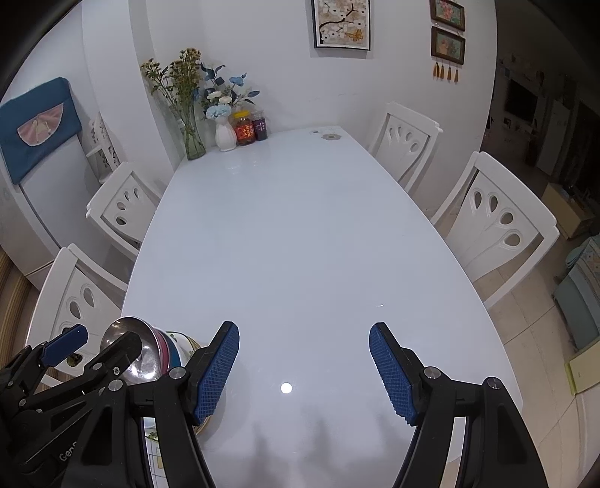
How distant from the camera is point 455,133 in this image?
89.0 cm

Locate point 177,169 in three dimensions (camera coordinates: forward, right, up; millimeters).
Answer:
(791, -503, 380)

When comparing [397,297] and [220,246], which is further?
[220,246]

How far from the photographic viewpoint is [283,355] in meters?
0.309

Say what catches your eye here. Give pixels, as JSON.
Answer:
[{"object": "steel bowl", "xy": [144, 356]}]

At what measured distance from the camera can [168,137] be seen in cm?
70.3

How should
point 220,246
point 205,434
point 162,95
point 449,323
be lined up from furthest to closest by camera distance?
point 162,95, point 220,246, point 449,323, point 205,434

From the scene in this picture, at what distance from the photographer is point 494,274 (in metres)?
0.498

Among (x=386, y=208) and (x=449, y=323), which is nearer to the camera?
(x=449, y=323)

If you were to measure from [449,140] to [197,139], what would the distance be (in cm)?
122.8

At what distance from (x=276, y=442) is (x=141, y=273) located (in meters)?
0.457

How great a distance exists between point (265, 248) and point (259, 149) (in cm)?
51.2

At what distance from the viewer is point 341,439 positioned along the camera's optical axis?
22.9 cm

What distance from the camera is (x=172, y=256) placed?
1.553ft

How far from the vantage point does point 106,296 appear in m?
0.441

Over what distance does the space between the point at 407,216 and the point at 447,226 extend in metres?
0.254

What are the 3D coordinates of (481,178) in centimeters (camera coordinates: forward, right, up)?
(45.4, 48.4, 22.8)

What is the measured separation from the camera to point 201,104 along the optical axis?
67.9 cm
